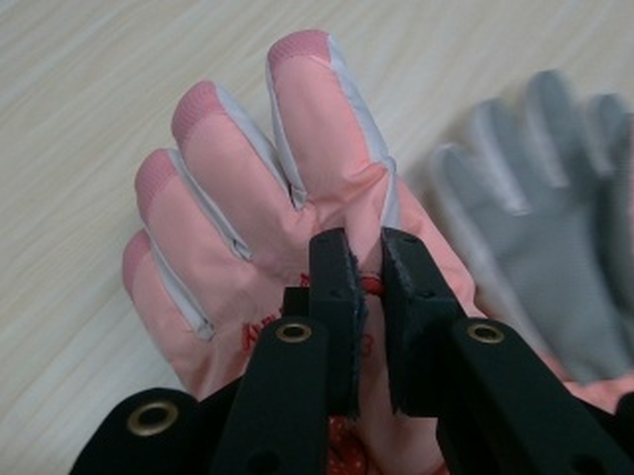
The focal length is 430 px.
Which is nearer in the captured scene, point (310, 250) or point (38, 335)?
point (310, 250)

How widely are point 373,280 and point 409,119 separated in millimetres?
165

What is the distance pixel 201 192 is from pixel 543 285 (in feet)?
0.486

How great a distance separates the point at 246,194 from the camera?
0.435 ft

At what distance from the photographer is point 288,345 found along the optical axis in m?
0.068

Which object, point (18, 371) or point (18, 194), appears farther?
point (18, 194)

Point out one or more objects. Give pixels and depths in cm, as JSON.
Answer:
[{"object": "pink ski glove", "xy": [242, 198], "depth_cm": 13.4}]

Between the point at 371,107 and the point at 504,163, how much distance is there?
0.272ft

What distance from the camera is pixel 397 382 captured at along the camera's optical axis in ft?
0.279

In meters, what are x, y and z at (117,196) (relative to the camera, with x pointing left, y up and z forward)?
(0.109, 0.022, 0.236)

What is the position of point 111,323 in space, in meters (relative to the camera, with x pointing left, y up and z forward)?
(0.100, -0.042, 0.212)

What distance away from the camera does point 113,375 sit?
0.668ft

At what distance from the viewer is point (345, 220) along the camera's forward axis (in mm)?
124

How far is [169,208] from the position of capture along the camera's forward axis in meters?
0.143

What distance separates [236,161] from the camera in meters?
0.133

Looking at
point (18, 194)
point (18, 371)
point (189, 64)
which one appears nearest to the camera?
point (18, 371)

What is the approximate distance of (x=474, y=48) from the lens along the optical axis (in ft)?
0.886

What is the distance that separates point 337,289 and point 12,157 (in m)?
0.249
